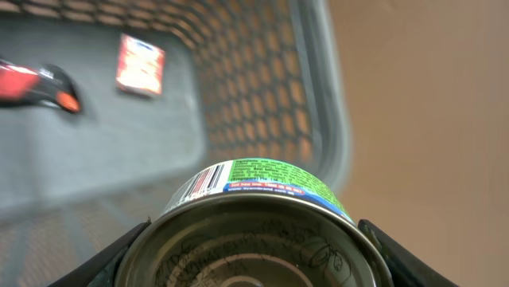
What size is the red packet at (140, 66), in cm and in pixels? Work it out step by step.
True size: about 7.6 cm
Edges: (137, 93), (143, 42)
Size in pixels = sqrt((143 - 137)^2 + (93 - 42)^2) = 51 px
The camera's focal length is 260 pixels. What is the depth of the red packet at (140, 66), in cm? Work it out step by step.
Depth = focal length * true size / size in pixels = 260 * 7.6 / 51 = 38.7 cm
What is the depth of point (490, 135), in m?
0.427
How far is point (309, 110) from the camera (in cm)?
30.3
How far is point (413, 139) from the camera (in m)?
0.515
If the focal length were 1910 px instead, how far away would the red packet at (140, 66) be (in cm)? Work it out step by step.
Depth = focal length * true size / size in pixels = 1910 * 7.6 / 51 = 284.6 cm
